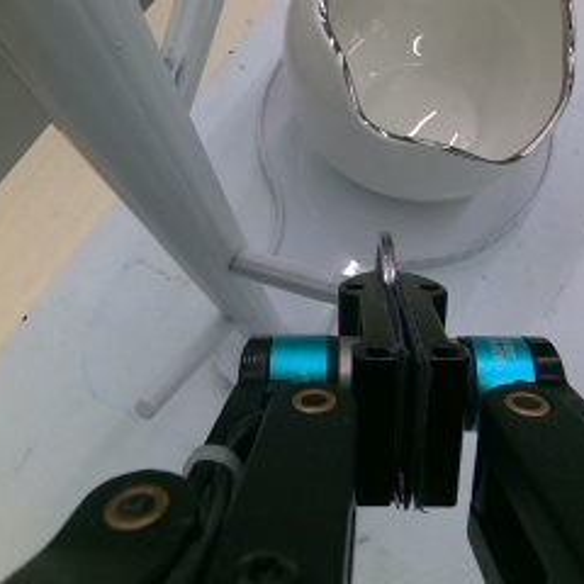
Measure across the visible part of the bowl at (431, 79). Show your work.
Real size ≈ 12.4 cm
Opposite edges: (293, 100), (565, 100)
Size in pixels = 565 − 293 = 272 px
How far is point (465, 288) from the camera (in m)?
0.289
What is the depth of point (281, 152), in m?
0.293
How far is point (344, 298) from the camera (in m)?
0.114
